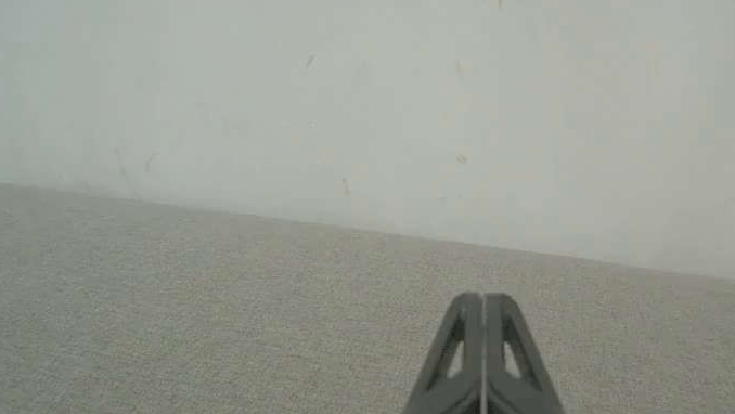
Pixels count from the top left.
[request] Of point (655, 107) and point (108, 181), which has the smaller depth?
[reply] point (655, 107)
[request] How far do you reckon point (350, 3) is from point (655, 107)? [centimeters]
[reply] 29.7
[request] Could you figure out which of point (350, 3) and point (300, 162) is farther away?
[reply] point (300, 162)
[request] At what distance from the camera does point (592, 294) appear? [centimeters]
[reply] 37.3
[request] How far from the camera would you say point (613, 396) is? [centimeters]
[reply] 27.2
